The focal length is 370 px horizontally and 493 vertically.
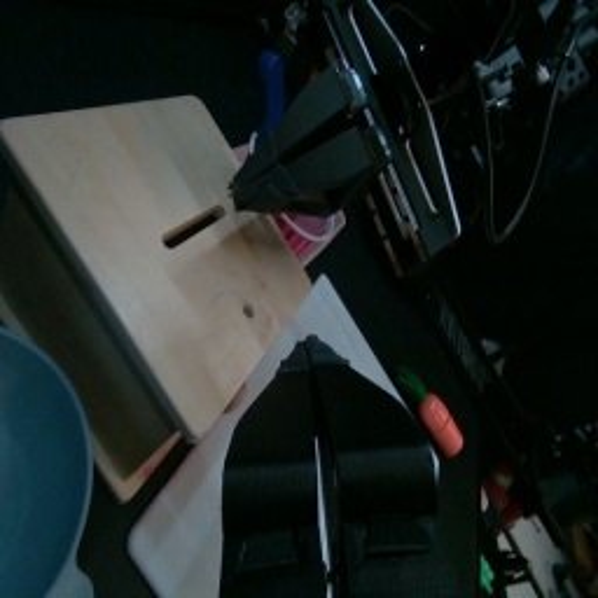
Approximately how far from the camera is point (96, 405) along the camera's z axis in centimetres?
22.4

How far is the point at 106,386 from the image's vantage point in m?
0.214

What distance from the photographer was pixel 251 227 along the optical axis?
0.261 metres

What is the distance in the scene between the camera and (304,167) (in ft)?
0.673

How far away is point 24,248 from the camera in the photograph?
0.208m

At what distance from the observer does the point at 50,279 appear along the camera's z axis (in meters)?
0.207

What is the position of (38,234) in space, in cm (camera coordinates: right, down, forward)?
(-14.4, -2.7, 20.0)

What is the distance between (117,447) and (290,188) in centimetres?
16.3

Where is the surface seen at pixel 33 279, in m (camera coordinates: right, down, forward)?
(-0.157, -0.009, 0.213)

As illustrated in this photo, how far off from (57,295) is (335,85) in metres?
0.183

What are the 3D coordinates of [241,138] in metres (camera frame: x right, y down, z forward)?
(-0.080, -0.168, 0.509)

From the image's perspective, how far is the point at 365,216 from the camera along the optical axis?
0.660 meters

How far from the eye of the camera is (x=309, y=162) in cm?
20.5

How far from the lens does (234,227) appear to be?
0.250 metres

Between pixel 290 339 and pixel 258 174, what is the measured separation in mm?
214
